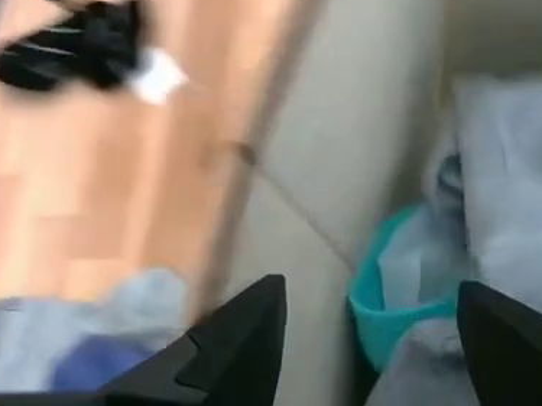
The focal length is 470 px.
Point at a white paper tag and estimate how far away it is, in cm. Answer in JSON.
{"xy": [159, 77], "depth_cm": 37.8}
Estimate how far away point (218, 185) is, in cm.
33.2
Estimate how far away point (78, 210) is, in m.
0.35
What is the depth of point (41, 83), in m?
0.39
